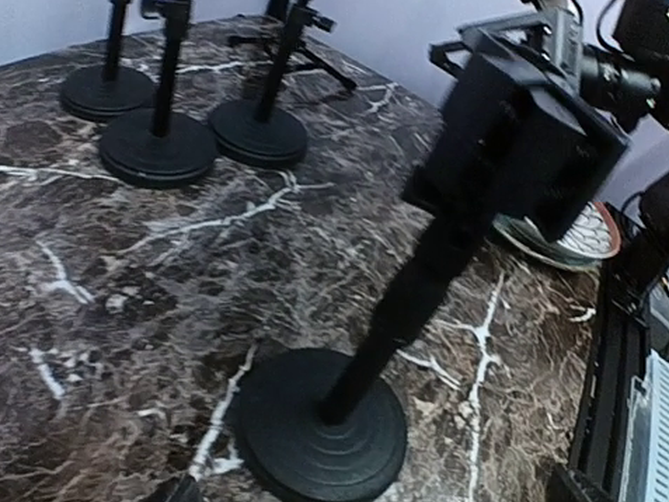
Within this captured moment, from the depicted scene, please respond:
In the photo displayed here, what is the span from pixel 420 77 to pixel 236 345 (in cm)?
67.0

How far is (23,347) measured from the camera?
0.251 m

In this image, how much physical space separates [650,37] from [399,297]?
33.6cm

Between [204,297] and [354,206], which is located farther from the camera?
[354,206]

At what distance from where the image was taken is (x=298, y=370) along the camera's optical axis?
294 millimetres

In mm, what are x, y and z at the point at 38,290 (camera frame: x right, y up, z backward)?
(-199, -27, -282)

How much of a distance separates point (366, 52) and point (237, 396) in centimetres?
74.0

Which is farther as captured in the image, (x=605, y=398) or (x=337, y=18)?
(x=337, y=18)

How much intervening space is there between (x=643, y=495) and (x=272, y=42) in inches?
30.09

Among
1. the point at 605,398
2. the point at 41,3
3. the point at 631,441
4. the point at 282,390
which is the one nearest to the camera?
the point at 282,390

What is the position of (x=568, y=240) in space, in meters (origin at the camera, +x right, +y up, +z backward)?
(0.282, 0.013, -0.534)

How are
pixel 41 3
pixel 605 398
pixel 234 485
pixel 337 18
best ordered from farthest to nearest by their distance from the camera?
pixel 337 18, pixel 41 3, pixel 605 398, pixel 234 485

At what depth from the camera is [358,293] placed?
1.260 ft

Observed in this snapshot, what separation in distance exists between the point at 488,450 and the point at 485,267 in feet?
0.677

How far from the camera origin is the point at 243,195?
423mm

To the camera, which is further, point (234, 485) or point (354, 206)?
point (354, 206)

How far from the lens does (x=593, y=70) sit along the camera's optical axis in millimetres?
341

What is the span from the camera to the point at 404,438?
28.8 cm

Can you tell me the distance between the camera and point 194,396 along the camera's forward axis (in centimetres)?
27.4

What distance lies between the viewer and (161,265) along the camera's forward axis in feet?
1.105

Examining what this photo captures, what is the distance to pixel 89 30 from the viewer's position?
55.7 cm

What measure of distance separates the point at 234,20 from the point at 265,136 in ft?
1.322

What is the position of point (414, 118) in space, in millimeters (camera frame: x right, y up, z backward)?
(116, 194, -680)
